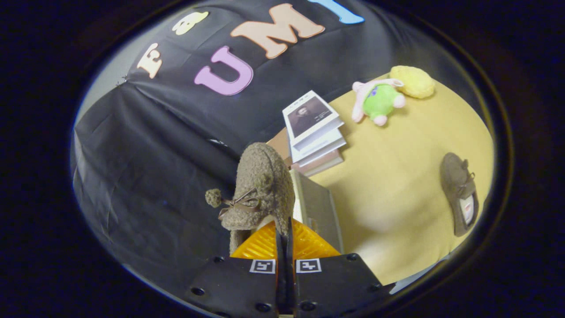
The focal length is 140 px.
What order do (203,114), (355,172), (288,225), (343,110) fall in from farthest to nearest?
(203,114) > (343,110) > (355,172) > (288,225)

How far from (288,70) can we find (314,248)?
31.54 inches

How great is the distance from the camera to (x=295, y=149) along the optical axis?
0.46 meters

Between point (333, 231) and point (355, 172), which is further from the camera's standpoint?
point (355, 172)

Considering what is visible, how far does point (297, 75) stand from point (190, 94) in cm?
65.9

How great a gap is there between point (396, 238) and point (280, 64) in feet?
2.91

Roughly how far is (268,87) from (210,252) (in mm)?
1061

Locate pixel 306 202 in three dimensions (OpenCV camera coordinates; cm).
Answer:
(3.5, 7.3, 23.9)

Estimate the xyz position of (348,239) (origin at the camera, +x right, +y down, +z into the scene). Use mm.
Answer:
(156, 211, 289)

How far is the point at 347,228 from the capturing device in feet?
1.01

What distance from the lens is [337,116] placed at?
1.186ft

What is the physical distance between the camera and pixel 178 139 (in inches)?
27.75

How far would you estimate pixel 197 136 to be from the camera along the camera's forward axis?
2.681 feet

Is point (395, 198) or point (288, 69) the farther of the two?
point (288, 69)

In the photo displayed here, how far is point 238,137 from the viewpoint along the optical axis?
978 mm

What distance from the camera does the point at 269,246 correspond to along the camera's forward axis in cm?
9.3

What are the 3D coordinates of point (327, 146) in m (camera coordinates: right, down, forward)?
(0.115, -0.057, 0.391)

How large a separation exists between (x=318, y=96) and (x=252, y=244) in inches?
21.52

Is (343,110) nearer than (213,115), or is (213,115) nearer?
(343,110)

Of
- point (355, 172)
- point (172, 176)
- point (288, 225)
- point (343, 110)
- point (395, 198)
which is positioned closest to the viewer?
point (288, 225)

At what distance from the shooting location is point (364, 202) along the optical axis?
12.40 inches

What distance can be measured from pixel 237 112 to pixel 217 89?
0.22 meters

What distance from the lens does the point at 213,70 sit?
546 millimetres
